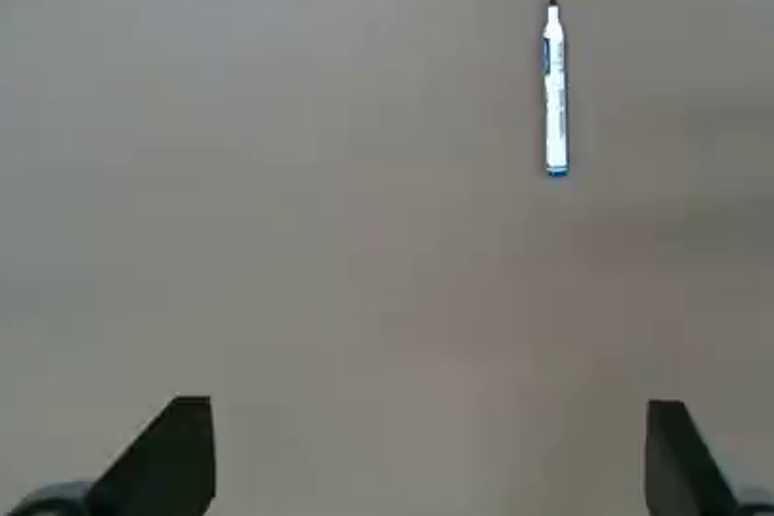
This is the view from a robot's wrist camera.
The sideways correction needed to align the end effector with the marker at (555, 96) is 6 centimeters right.
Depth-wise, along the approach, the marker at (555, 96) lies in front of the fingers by 43 centimeters.
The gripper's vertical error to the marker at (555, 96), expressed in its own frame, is 5 centimeters up.
